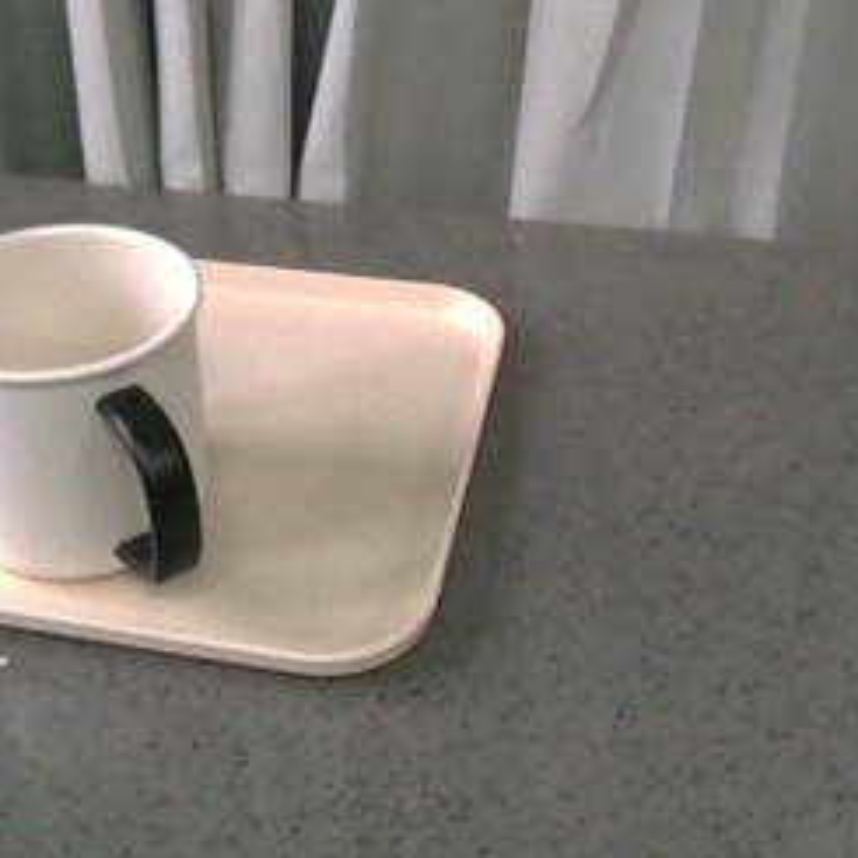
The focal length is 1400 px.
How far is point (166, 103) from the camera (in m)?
0.70
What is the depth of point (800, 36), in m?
0.60
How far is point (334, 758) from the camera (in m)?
0.40
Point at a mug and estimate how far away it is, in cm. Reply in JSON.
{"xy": [75, 439], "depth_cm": 41.4}
